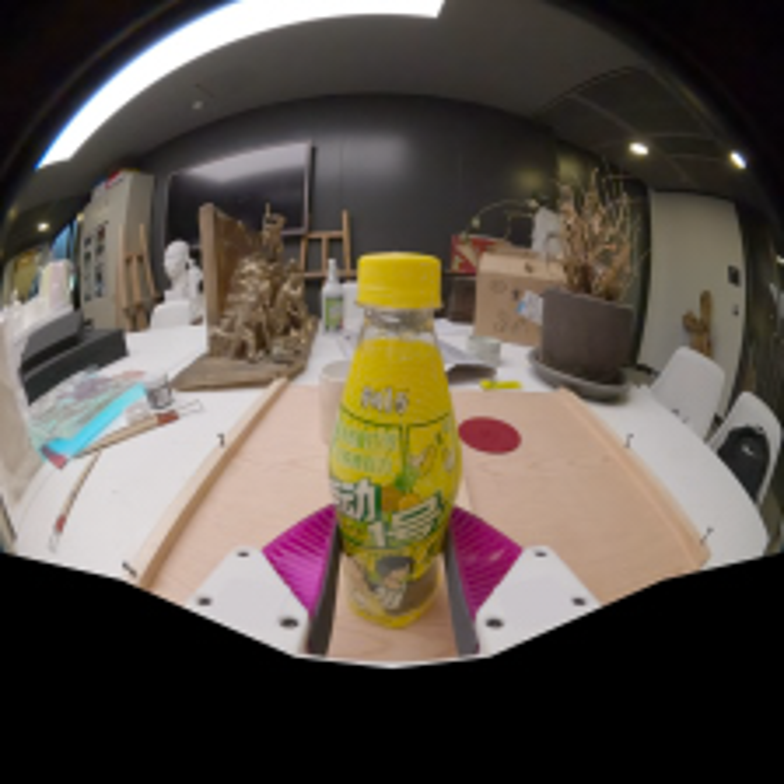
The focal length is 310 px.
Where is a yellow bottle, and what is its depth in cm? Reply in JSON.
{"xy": [397, 446], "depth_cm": 10.7}
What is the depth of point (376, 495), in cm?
11.2
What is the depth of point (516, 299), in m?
0.849
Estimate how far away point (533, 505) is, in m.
0.286
